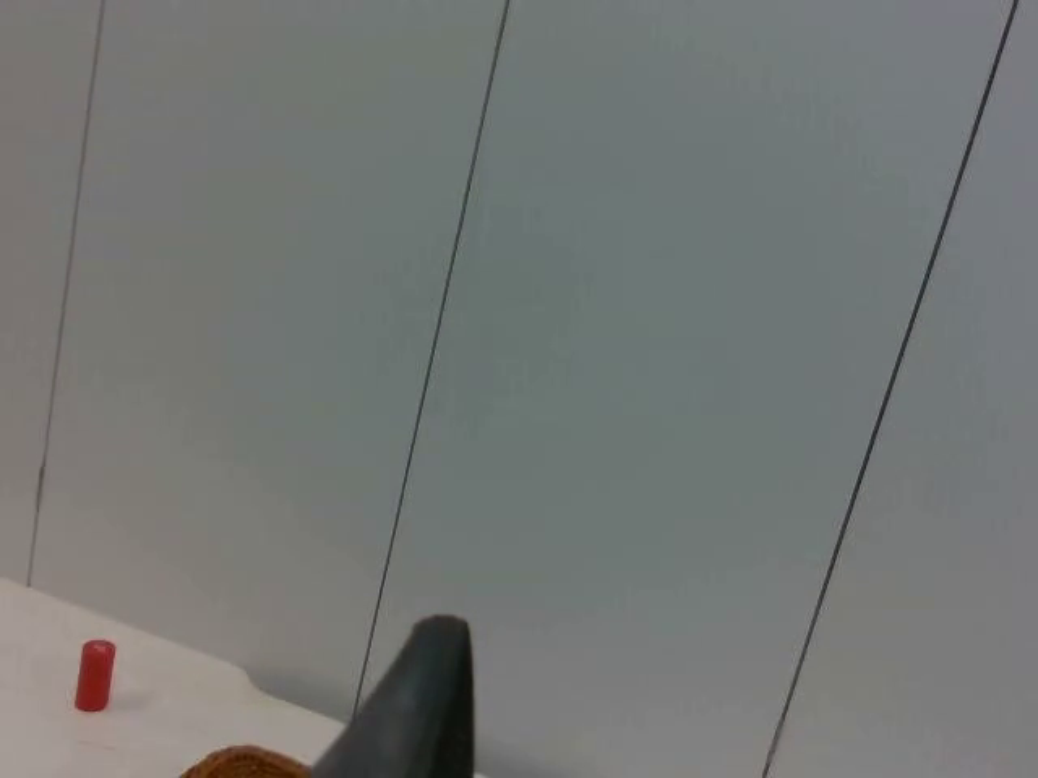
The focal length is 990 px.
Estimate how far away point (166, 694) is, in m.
0.992
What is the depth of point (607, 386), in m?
0.908
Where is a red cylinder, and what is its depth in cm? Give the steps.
Pixel: (99, 652)
Endpoints: (90, 710), (100, 641)
Size in the image = sqrt((100 - 90)^2 + (710 - 641)^2) = 70 px
True size ≈ 6.8 cm
Depth = focal length * true size / size in the image = 990 * 6.8 / 70 = 96.2 cm
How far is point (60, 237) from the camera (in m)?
1.028
